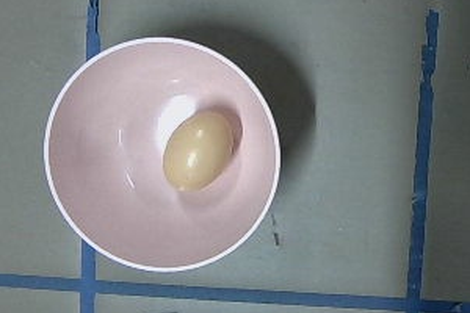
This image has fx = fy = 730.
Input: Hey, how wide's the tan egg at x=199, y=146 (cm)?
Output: Approximately 5.6 cm
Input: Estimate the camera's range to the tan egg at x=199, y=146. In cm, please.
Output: Approximately 48.9 cm
